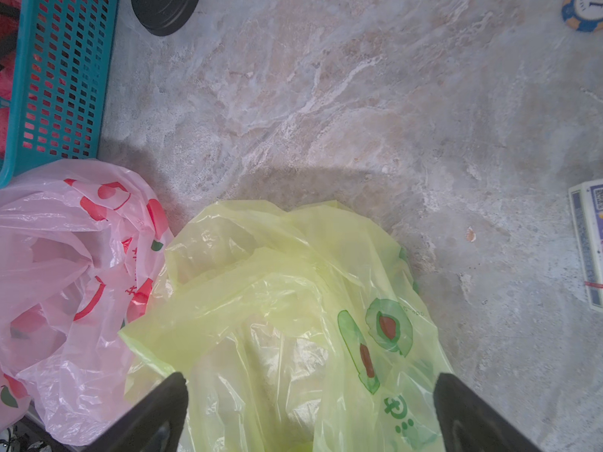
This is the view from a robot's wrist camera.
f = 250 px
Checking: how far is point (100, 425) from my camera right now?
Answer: Its depth is about 27.2cm.
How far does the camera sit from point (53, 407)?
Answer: It's about 25.7cm away.
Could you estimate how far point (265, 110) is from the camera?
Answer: 30.7cm, roughly.
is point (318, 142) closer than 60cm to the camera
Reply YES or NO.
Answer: YES
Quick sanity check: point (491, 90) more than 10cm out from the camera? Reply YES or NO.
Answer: YES
